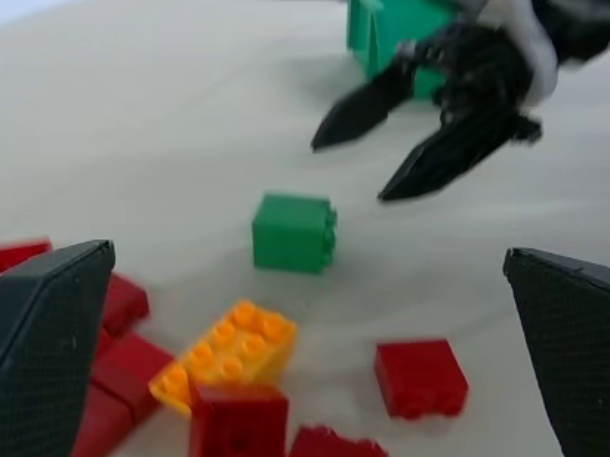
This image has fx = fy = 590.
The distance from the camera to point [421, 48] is 12.9 inches.
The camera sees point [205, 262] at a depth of 12.4 inches.
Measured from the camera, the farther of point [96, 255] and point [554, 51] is point [554, 51].
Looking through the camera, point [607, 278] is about 3.2 inches away.
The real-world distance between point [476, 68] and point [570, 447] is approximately 9.6 inches.
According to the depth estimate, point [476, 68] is 11.6 inches from the camera.
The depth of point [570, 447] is 3.3 inches.
